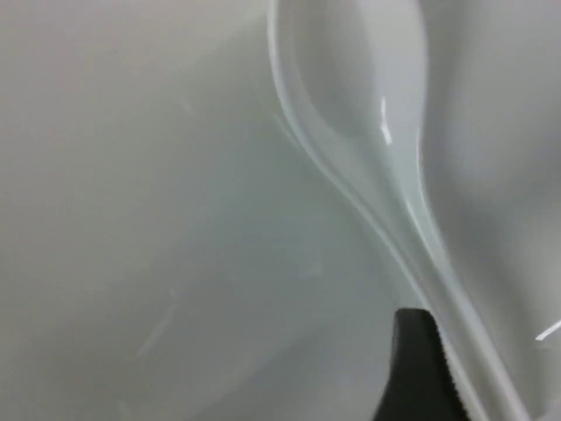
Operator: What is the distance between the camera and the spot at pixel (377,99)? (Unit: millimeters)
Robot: 149 millimeters
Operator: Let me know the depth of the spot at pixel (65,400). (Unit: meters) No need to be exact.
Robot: 0.15 meters
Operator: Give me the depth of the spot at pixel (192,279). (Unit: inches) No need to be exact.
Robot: 6 inches
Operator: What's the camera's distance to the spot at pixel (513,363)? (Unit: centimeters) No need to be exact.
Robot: 17 centimeters
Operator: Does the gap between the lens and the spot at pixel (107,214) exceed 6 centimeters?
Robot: Yes
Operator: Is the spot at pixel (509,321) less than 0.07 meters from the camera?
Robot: No
